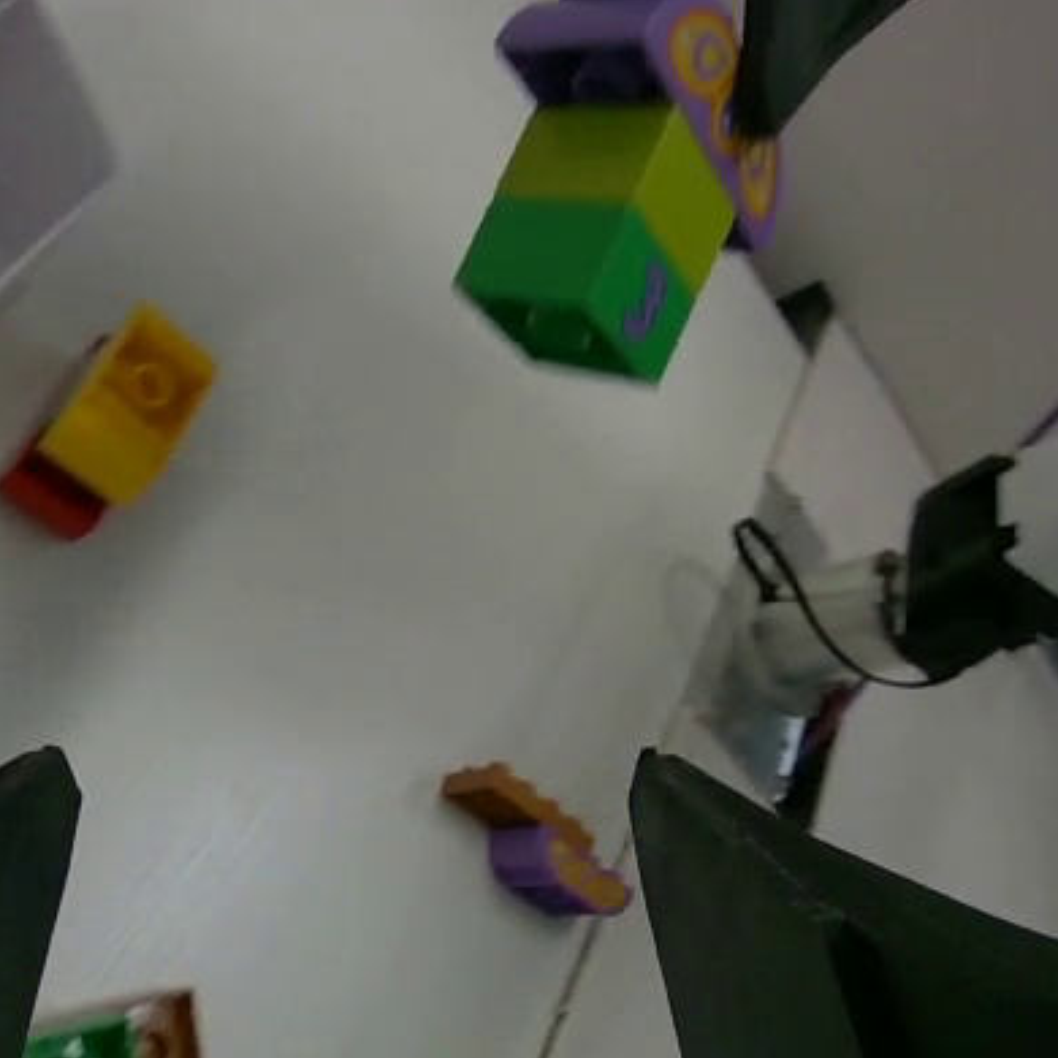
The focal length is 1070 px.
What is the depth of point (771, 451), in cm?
69.2
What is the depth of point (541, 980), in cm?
45.7
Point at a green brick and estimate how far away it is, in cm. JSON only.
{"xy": [562, 272], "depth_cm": 18.6}
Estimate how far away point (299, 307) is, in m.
0.449
